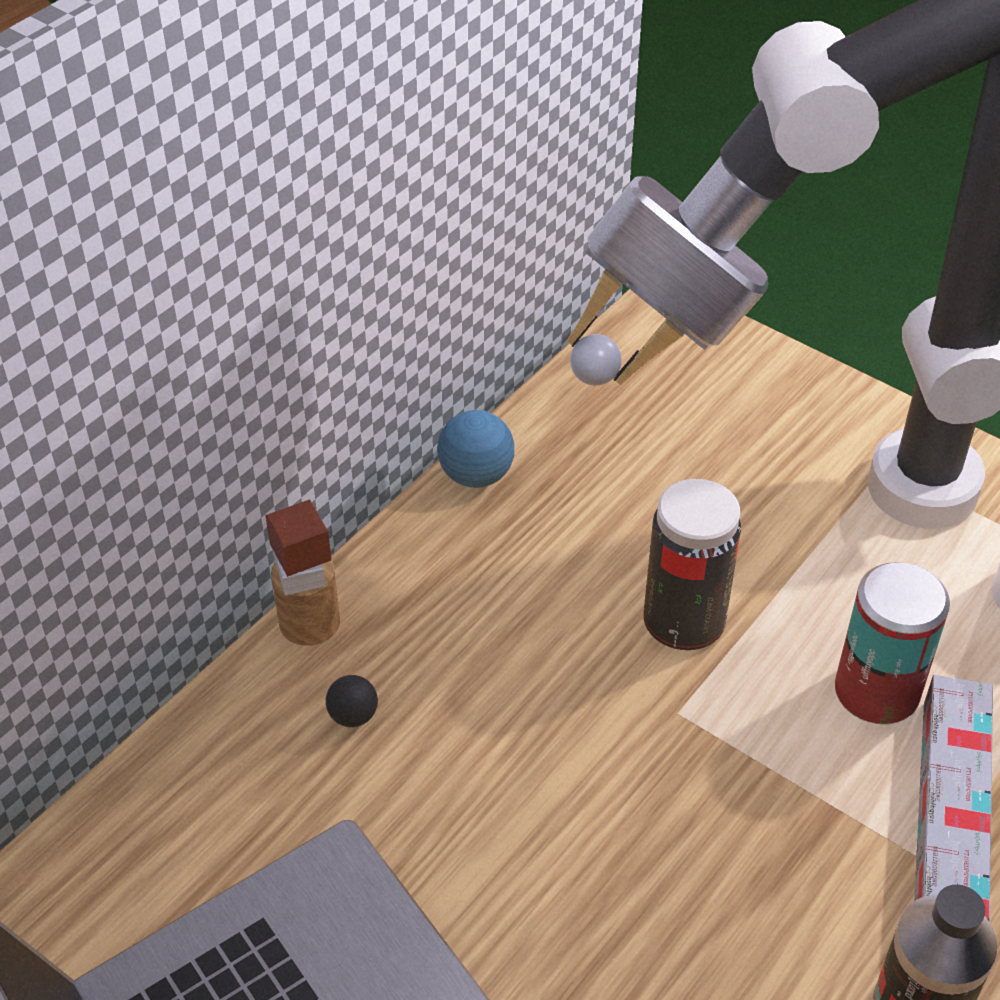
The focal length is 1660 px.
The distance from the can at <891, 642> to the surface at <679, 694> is 0.2 meters.
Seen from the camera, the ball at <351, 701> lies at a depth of 1.2 meters.
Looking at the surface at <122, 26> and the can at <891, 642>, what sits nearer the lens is the surface at <122, 26>.
